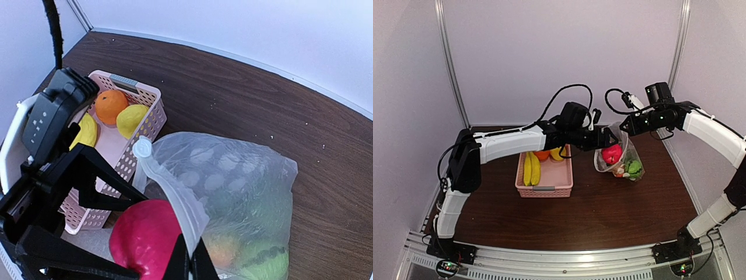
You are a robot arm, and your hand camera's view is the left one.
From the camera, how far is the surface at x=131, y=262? about 11 centimetres
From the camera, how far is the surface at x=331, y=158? about 32 centimetres
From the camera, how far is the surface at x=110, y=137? about 42 centimetres
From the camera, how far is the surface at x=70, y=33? about 64 centimetres
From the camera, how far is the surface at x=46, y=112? about 8 centimetres
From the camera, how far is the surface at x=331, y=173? about 31 centimetres
